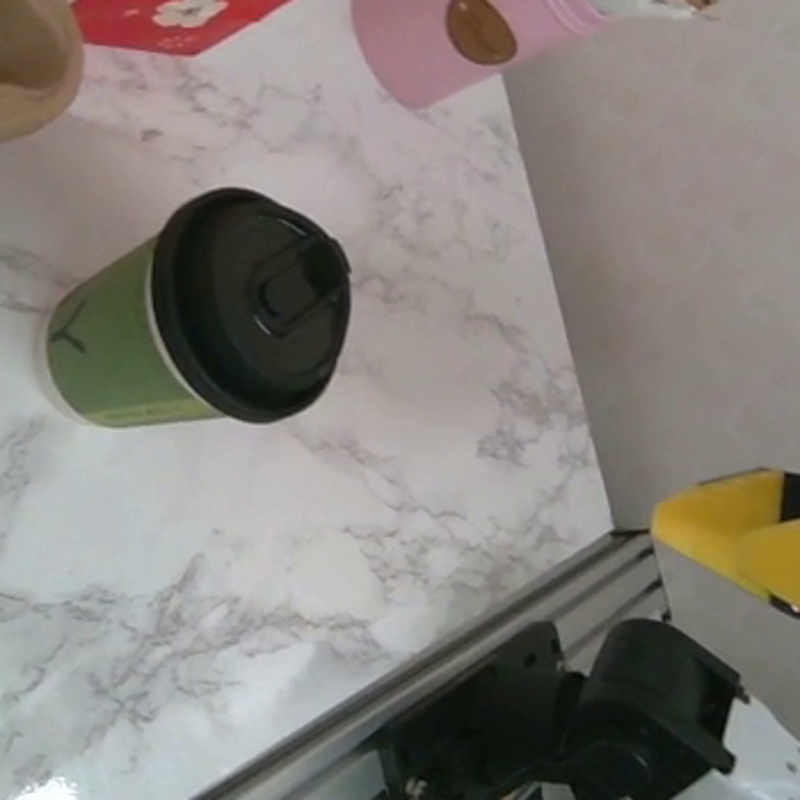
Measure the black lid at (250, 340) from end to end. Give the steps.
Physical size ≈ 8.4 cm
Opposite edges: (250, 193), (250, 421)
Apparent size = 421 - 193 = 228 px
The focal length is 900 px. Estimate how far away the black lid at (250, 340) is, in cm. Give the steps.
Distance = focal length · physical size / apparent size = 900 · 8.4 / 228 = 33.2 cm
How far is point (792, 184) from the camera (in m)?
0.73
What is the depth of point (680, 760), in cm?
44.1
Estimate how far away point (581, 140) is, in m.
0.84
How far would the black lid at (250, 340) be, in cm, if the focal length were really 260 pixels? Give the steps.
Distance = focal length · physical size / apparent size = 260 · 8.4 / 228 = 9.6 cm
